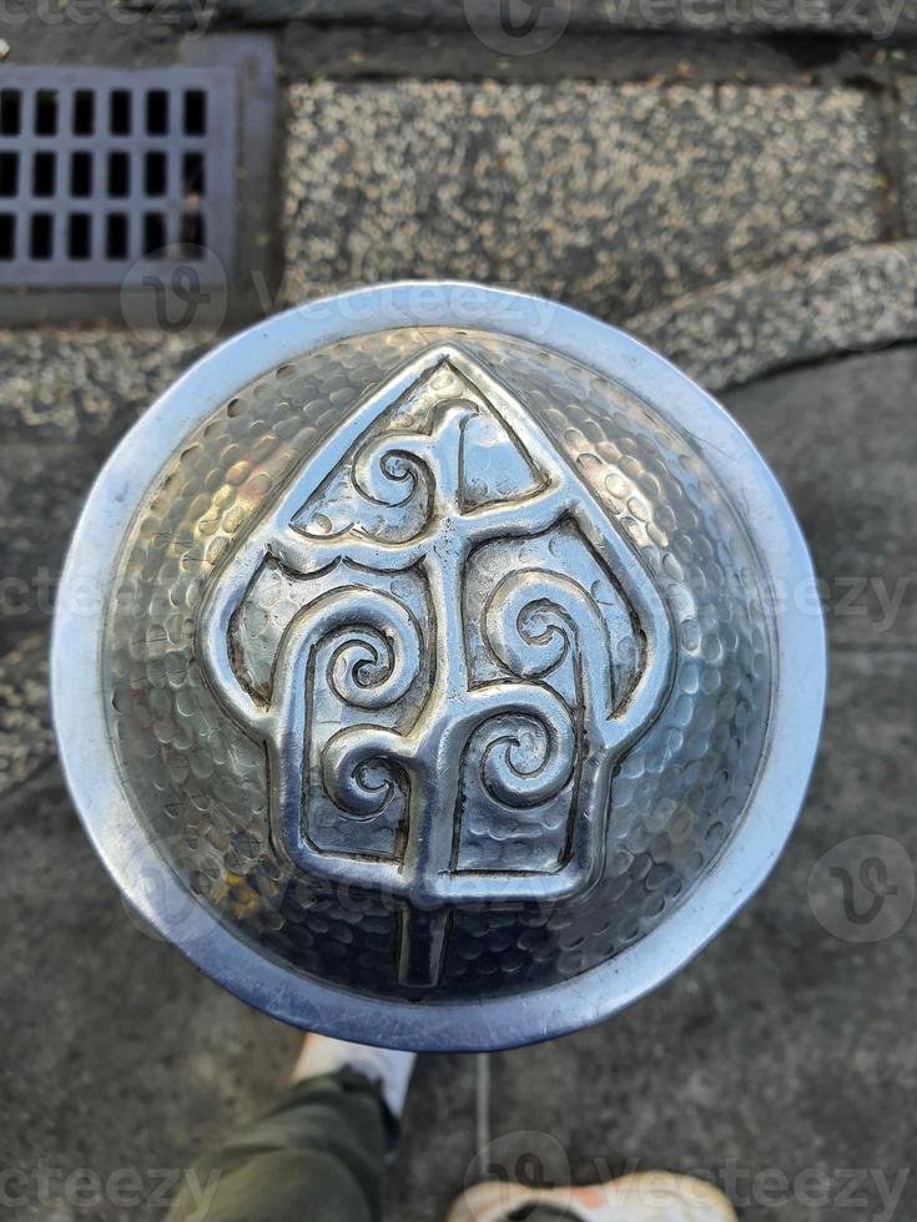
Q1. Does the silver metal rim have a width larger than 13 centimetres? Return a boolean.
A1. True

